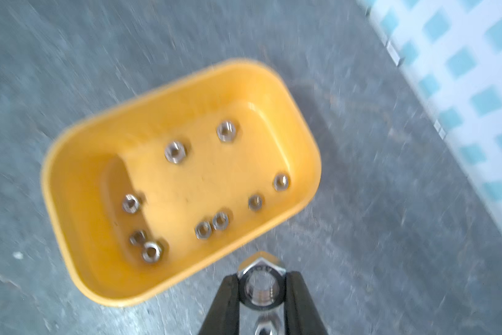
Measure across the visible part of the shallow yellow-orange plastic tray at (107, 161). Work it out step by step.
Real size ≈ 24.8 cm
Opposite edges: (57, 237), (304, 122)
Apparent size = √((304 − 57)² + (237 − 122)²) = 272 px
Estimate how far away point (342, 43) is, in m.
0.331
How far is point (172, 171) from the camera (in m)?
0.260
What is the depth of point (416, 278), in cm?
26.9
